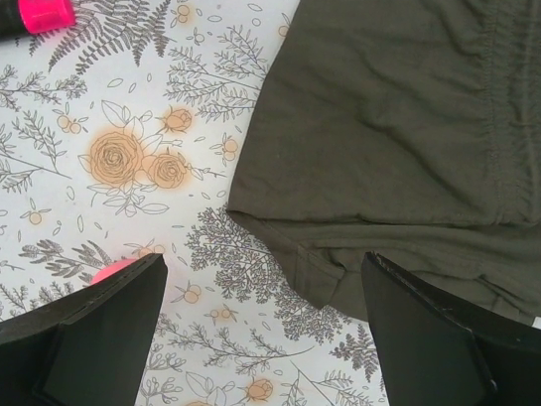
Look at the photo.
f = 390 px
how far the floral table cover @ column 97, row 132 from gripper fingers
A rough figure will do.
~211 mm.
Forward distance along the gripper's axis, fingertips to the tube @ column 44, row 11? A rough figure will do.
~205 mm.
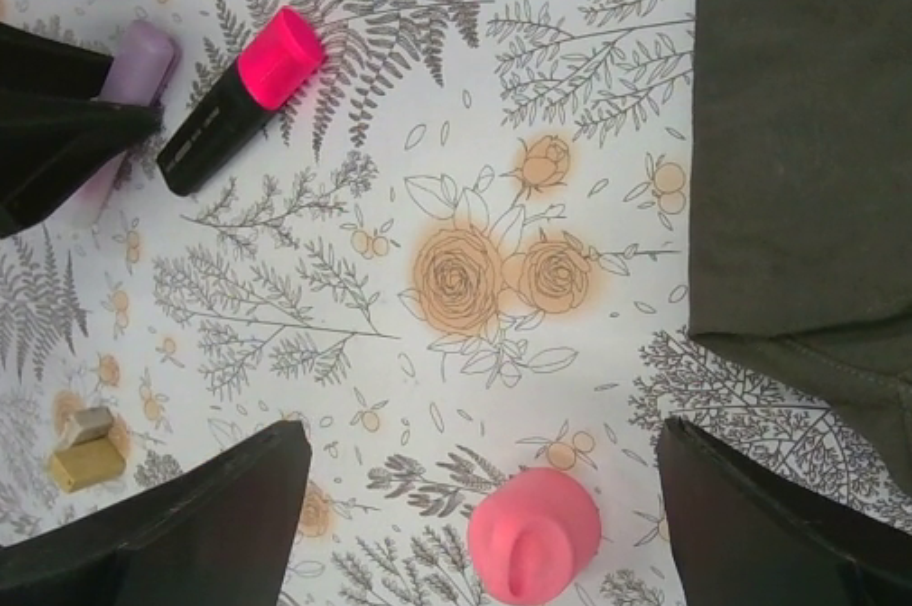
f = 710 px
how far the floral table cover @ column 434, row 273 from gripper fingers
A rough figure will do.
~139 mm.
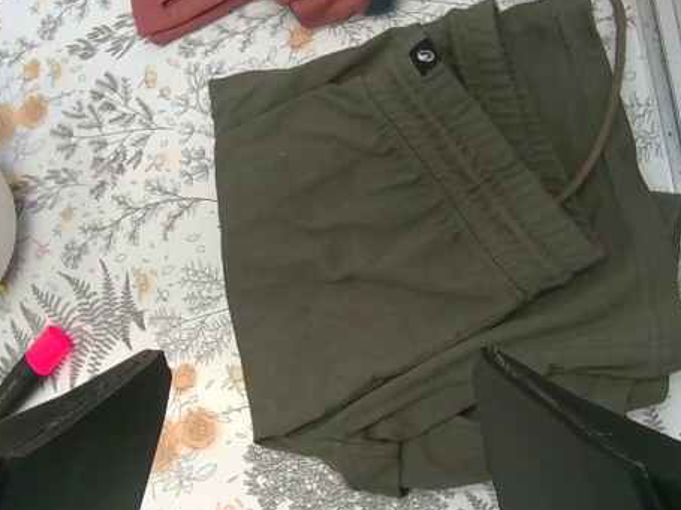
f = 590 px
how far the olive-green cloth @ column 400, row 238 from gripper fingers
A rough figure will do.
~221 mm.
